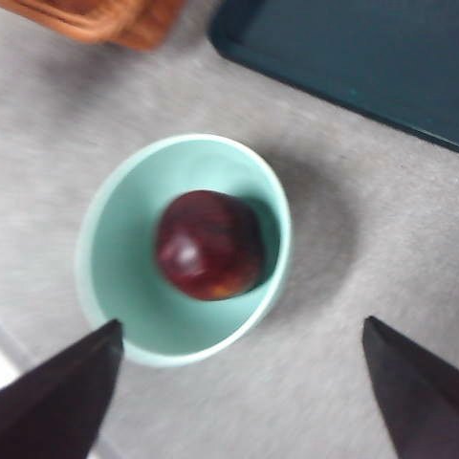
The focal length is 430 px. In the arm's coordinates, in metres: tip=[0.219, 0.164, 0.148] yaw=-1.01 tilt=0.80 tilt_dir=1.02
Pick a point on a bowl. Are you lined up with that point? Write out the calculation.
Bowl: at (115, 259)
Where the gripper would land if it went straight down: (337, 353)
Error right in the image ≈ -0.117 m
Error up in the image ≈ 0.051 m
Image right, in the arm's axes = (cos(yaw), sin(yaw)) = (cos(-1.01), sin(-1.01)) = (0.532, -0.847)
Image up, in the arm's axes = (-sin(yaw), cos(yaw)) = (0.847, 0.532)
Move = error right * image right + error up * image up = -0.117 * (0.532, -0.847) + 0.051 * (0.847, 0.532) = (-0.019, 0.126) m
Target = tip + move = (0.219, 0.164) + (-0.019, 0.126) = (0.200, 0.290) m
Length of the move = sqrt((-0.019)^2 + 0.126^2) = 0.127 m
Lined up (within 0.02 m)? 0.127 >= 0.02, so no
